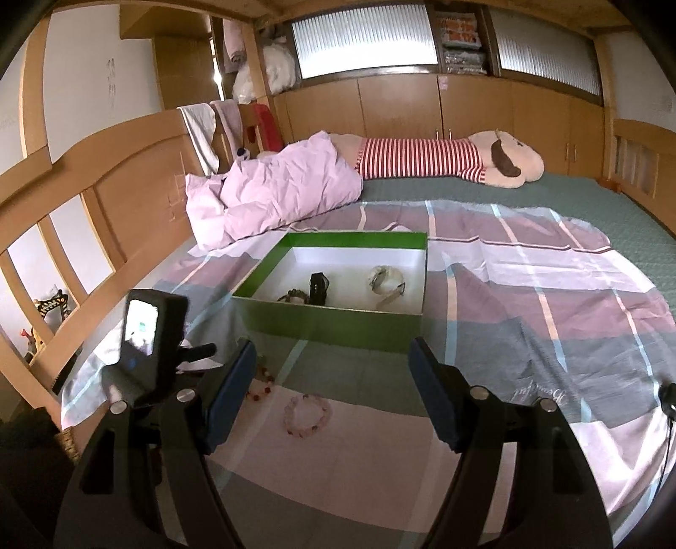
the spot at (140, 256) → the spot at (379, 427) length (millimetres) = 695
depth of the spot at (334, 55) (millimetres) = 969
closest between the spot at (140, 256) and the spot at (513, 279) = spot at (513, 279)
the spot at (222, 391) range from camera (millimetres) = 75
